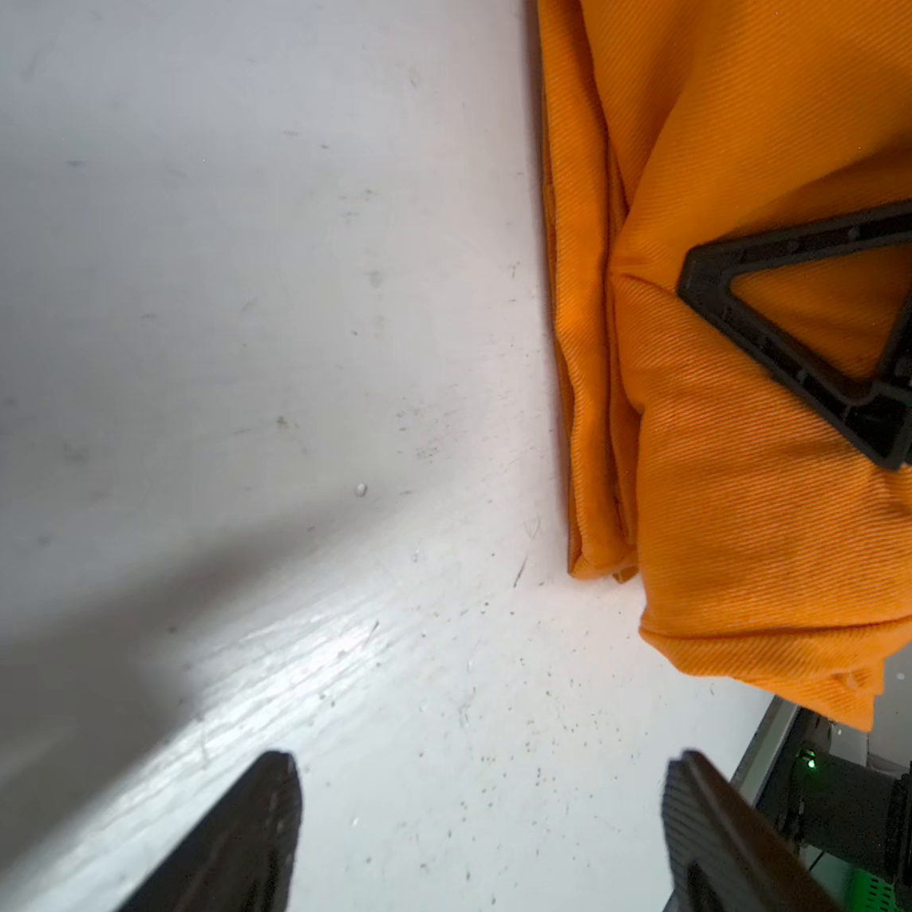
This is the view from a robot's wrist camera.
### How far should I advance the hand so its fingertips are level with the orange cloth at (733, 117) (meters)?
0.097

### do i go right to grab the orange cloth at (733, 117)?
yes

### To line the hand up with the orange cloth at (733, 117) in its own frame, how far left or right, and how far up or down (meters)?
0.063 right, then 0.101 up

